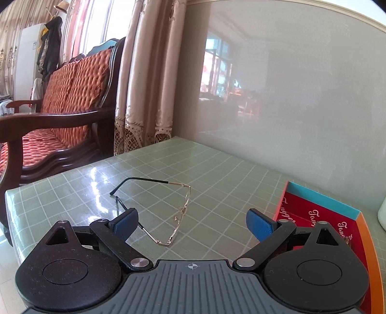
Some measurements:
What's the distance to the spot at pixel (337, 222) from the camera position? Use a full sentence.
=> From the viewpoint of this photo, the spot at pixel (337, 222) is 22.9 cm away.
What depth would a depth sensor at the camera report for the spot at pixel (243, 43)? Use a full sentence.
=> The distance between the lens and the spot at pixel (243, 43) is 42.4 cm.
the spot at pixel (273, 41) vs the spot at pixel (188, 228), which is further away
Use a full sentence.
=> Between the spot at pixel (273, 41) and the spot at pixel (188, 228), the greater distance from the camera belongs to the spot at pixel (273, 41).
